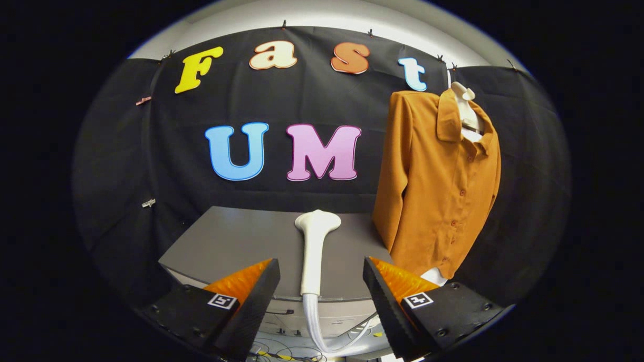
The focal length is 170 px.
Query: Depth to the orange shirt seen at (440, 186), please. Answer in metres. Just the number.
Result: 0.336
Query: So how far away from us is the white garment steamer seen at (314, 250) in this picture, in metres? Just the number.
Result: 0.342
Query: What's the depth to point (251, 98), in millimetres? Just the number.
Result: 687
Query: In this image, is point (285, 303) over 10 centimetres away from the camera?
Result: yep
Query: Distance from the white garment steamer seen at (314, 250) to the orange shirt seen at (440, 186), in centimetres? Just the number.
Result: 33.3
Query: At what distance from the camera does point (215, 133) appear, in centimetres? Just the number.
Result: 70.2
